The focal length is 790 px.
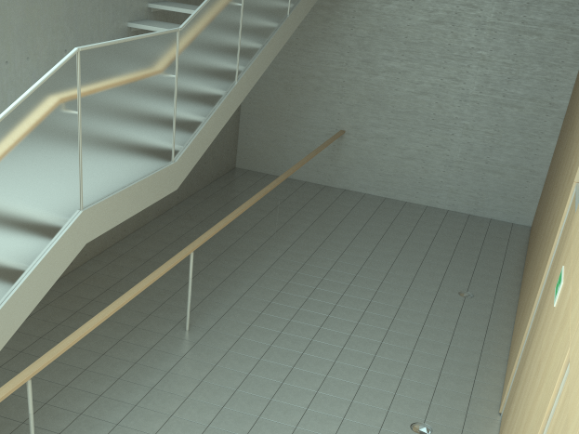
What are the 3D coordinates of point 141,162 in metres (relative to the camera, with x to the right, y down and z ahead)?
(-1.14, -0.40, 6.41)

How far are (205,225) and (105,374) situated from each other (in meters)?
4.16

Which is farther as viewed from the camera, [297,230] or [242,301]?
[297,230]

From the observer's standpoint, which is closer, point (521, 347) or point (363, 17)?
point (521, 347)

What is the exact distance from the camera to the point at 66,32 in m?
8.04

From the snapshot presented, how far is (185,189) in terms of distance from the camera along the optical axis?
11.5m

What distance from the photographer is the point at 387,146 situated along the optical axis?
12.6 metres

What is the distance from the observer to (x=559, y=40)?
11.6 metres

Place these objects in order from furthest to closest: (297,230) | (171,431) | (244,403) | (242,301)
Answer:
(297,230)
(242,301)
(244,403)
(171,431)

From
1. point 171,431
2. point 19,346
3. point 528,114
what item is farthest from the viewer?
point 528,114

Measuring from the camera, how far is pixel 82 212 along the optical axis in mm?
5572

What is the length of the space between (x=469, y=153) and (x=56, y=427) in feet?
26.9

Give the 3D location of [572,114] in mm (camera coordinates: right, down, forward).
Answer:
(3191, -1079, 9772)

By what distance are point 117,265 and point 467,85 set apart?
5.83m

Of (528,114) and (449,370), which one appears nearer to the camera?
(449,370)

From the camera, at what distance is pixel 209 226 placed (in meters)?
10.6

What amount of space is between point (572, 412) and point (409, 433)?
3.74 m

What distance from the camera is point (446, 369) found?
7.57 meters

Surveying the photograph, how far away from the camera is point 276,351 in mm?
7497

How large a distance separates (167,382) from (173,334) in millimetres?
936

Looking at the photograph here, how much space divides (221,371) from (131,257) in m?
2.74

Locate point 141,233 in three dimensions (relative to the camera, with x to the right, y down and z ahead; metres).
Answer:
(-1.84, 0.21, 10.07)

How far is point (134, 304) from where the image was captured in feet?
26.6
